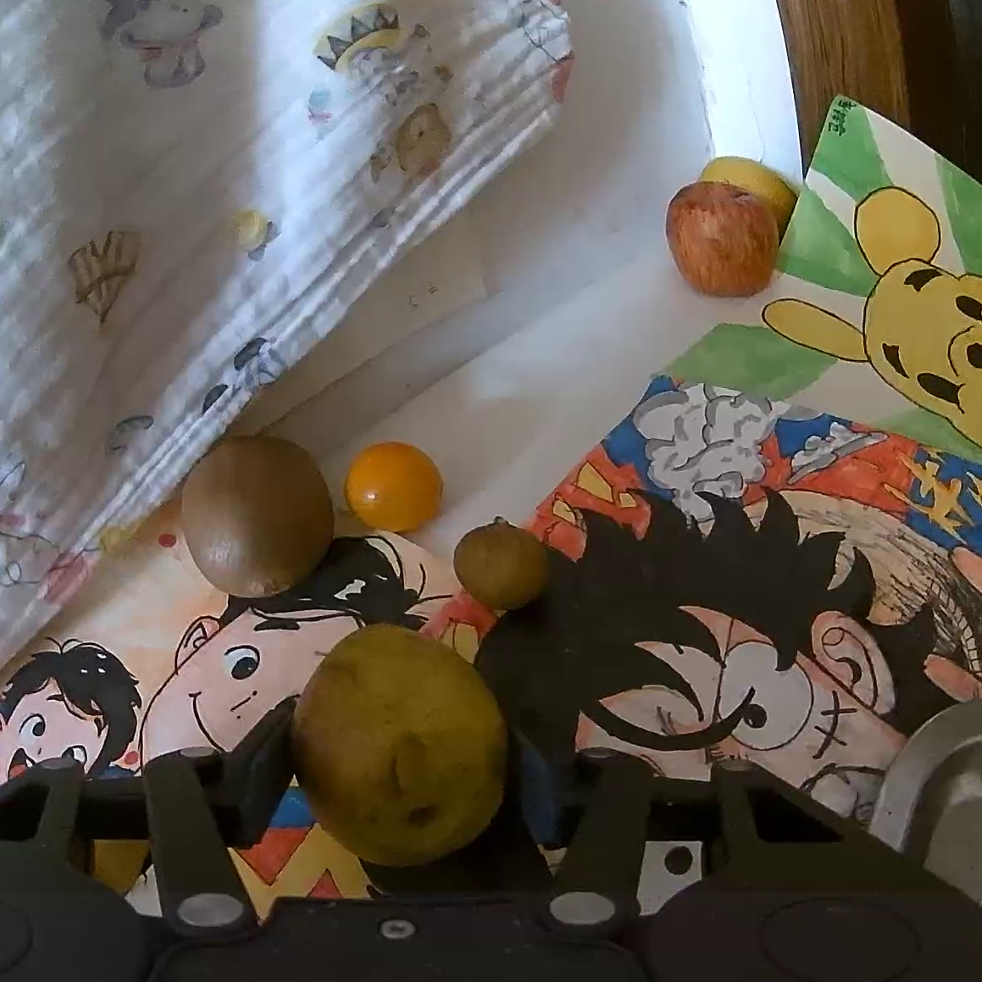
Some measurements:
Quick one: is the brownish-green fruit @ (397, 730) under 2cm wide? No
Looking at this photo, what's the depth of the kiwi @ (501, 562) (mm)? 183mm
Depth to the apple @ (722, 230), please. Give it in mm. 244mm
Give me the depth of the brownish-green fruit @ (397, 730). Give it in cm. 11.4cm
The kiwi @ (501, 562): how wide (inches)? 1.1in
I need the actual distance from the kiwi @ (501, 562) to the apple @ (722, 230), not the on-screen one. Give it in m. 0.214m
